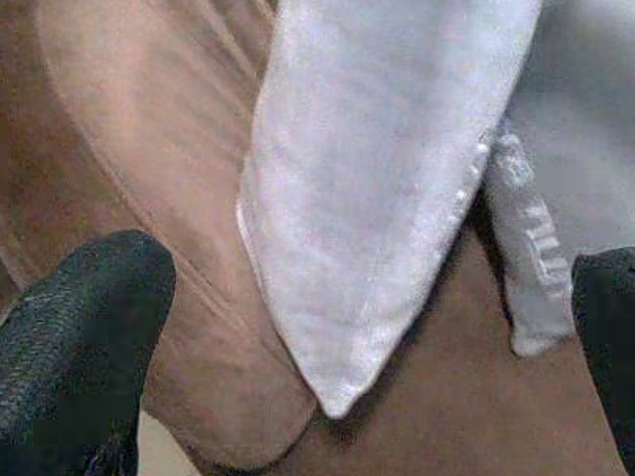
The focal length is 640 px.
<question>Estimate the camera's range to the spot at 436,223. (in metres) Roughly is fine.</question>
<answer>0.39 metres, roughly.</answer>
<question>how far away is the spot at 612,46 from the camera in this shot
(in metres) Roughly is fine.</question>
<answer>It's about 0.43 metres away.</answer>
<question>Find the depth of the spot at 13,82. (in metres) Roughly is fine.</question>
<answer>The depth is 0.44 metres.</answer>
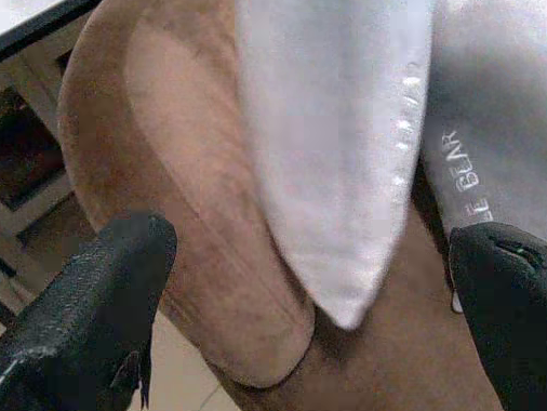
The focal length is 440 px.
<question>Estimate the camera's range to the spot at 327,372. (in metres) Roughly is fine.</question>
<answer>0.49 metres, roughly.</answer>
<question>how far away is the spot at 327,352 from the camera in this shot
(in metres) Roughly is fine.</question>
<answer>It's about 0.50 metres away.</answer>
<question>Find the depth of the spot at 261,301. (in metres) Roughly is fine.</question>
<answer>The depth is 0.41 metres.</answer>
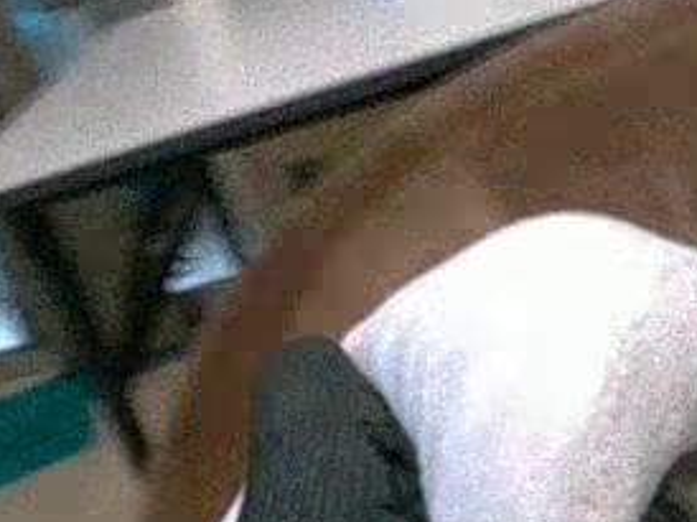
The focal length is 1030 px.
<question>Estimate the camera's range to the spot at 39,204. (in metres) Roughly is fine.</question>
<answer>0.84 metres, roughly.</answer>
<question>how far away is the spot at 553,16 from the camera in this shot
(in metres) Roughly is fine.</question>
<answer>It's about 0.70 metres away.</answer>
<question>Find the depth of the spot at 665,454. (in metres) Roughly is fine.</question>
<answer>The depth is 0.07 metres.</answer>
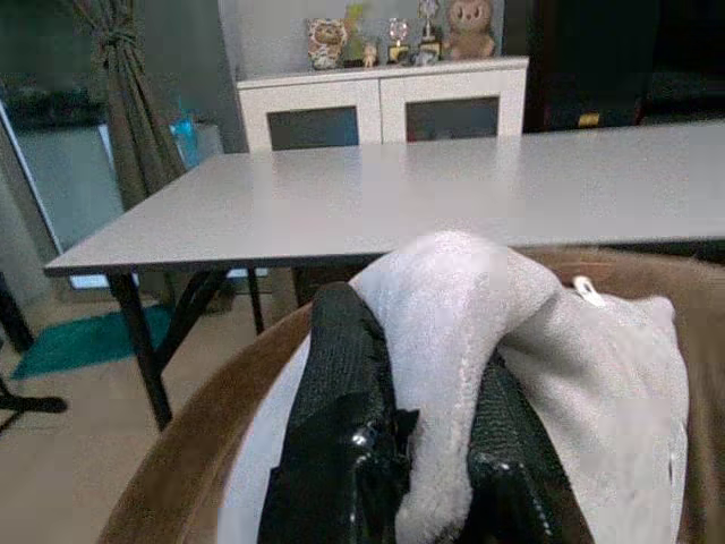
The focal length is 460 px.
<question>Estimate the camera's range to the spot at 216,460. (in metres) Roughly is fine.</question>
<answer>0.38 metres, roughly.</answer>
<question>how far away is the spot at 698,340 from the camera in this shot
(in metres) Roughly is fine.</question>
<answer>It's about 0.41 metres away.</answer>
<question>Find the depth of the spot at 517,146. (in metres) Roughly is fine.</question>
<answer>The depth is 0.96 metres.</answer>
